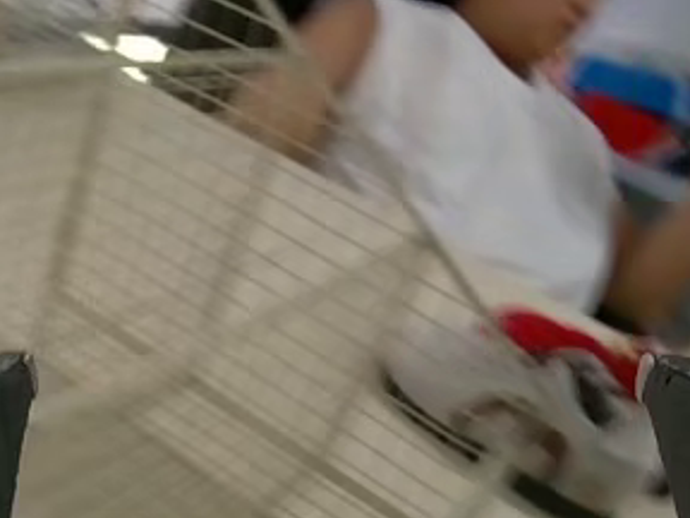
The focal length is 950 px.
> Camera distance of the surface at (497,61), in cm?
117.4 centimetres.
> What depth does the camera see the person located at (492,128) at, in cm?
116.1 centimetres.
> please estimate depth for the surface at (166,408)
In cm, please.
44.8 centimetres.
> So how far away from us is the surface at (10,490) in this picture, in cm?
8.9 centimetres.
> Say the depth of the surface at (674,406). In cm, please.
9.9 centimetres.
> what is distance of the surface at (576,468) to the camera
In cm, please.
50.9 centimetres.
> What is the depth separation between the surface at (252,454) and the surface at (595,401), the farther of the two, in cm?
9.1 centimetres.
